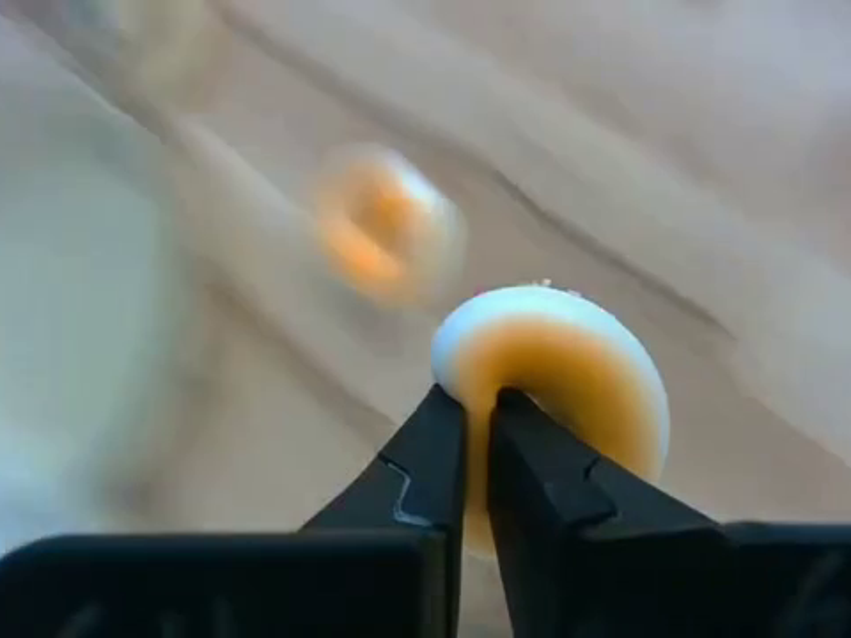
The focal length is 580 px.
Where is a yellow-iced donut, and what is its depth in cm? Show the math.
Pixel: (389, 222)
Endpoints: (339, 275), (429, 185)
Apparent size = sqrt((429 - 339)^2 + (275 - 185)^2) = 127 px
Physical size: about 4.7 cm
Distance = focal length * physical size / apparent size = 580 * 4.7 / 127 = 21.5 cm
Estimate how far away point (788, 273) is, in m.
0.175
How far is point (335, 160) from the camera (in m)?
0.245
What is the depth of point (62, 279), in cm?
30.7
